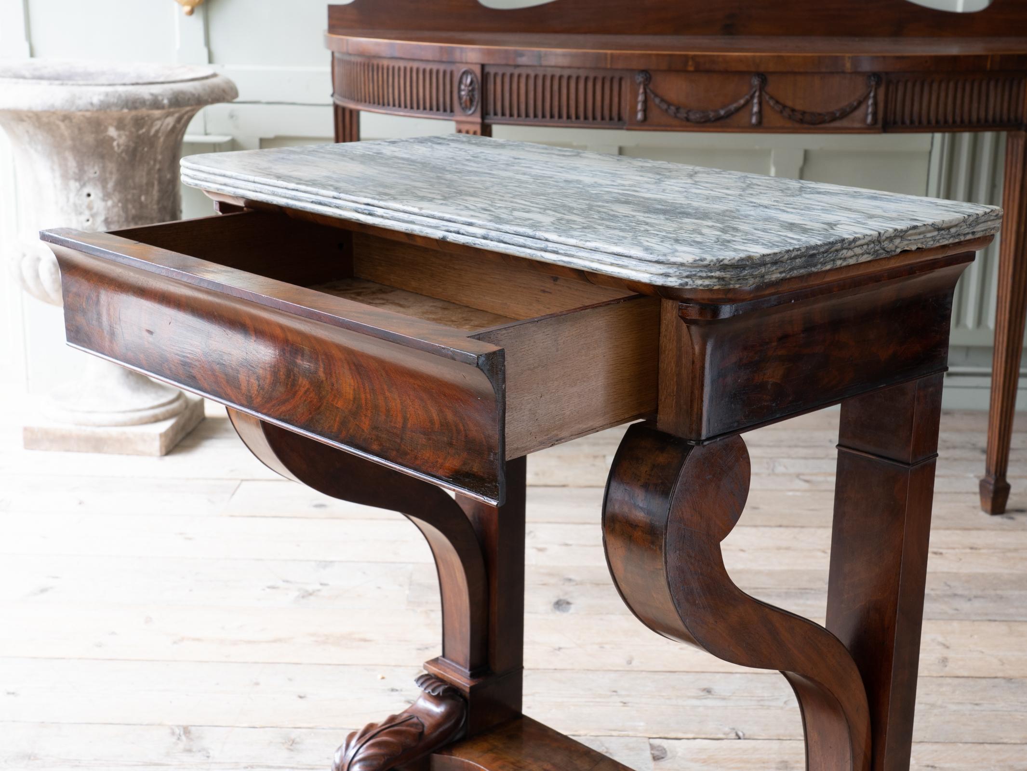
does pixel <902, 112> sit further than 5 m away from the lens
Answer yes or no.
No.
How do the grey marble table top @ <594, 208> and the carved swag ornament @ <756, 105> compare, which is closer to the camera?
The grey marble table top.
Estimate how far from the lens pixel <232, 252> is.
2.15 m.
Going by depth from the camera, is pixel <266, 257> the nearer one relative to pixel <232, 634>? Answer yes or no.
Yes.
Could you work out the distance between the grey marble table top @ <594, 208> and the carved swag ornament @ <756, 105>?
1.40 m.
